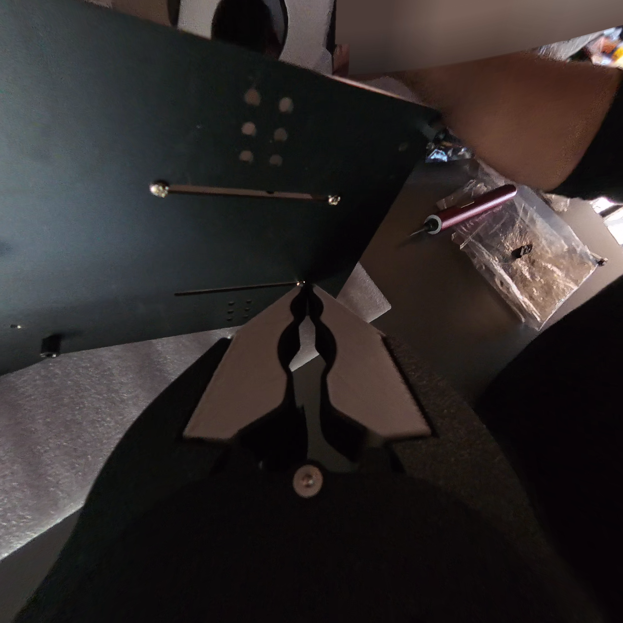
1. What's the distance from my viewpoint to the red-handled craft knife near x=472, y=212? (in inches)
11.1 in
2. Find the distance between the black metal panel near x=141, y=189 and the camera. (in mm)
83 mm
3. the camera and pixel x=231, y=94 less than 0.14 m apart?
Yes
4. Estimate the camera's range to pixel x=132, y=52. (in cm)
6.1 cm
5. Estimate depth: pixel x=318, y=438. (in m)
0.163 m
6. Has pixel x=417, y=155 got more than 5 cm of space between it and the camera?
Yes
